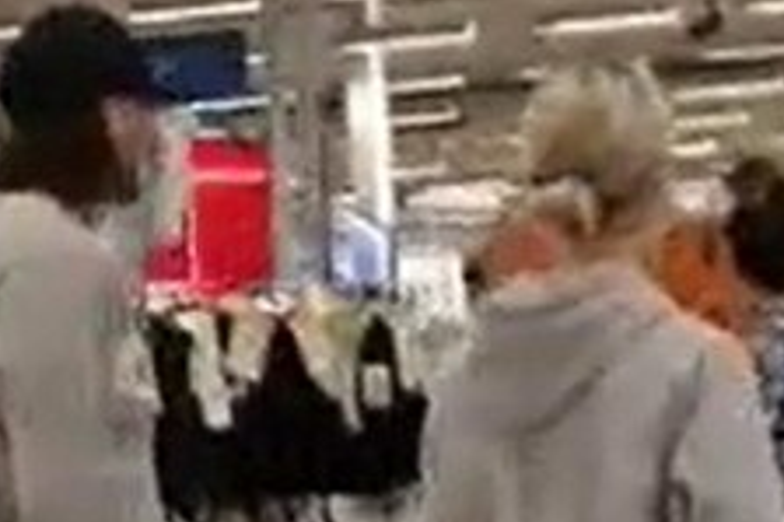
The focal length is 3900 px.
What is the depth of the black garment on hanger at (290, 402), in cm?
553.5
